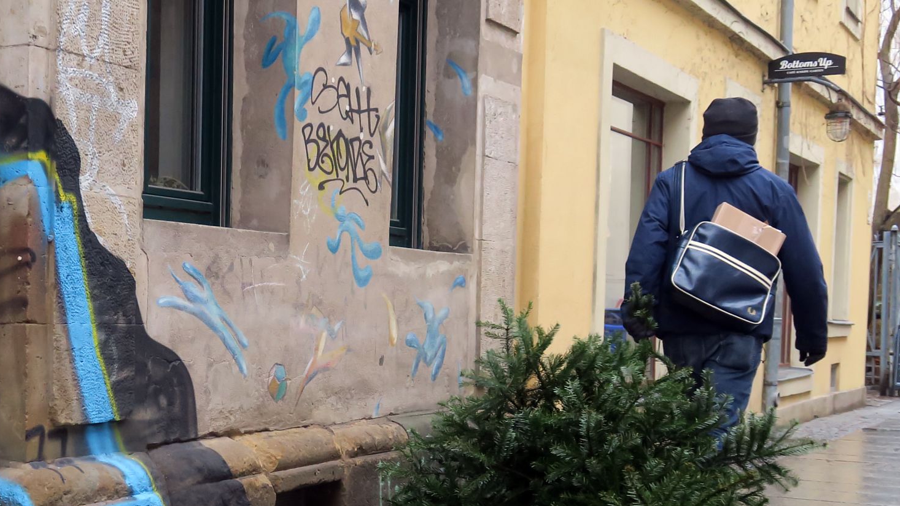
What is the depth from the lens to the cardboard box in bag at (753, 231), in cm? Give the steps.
Edge pixels: (715, 210), (782, 246)
True span across the line of sight ~ 33.1 cm
Apparent span = sqrt((782 - 715)**2 + (246 - 210)**2) = 76 px
Focal length ~ 1130 px
Distance from the camera = focal length * true span / apparent span = 1130 * 33.1 / 76 = 492.1 cm
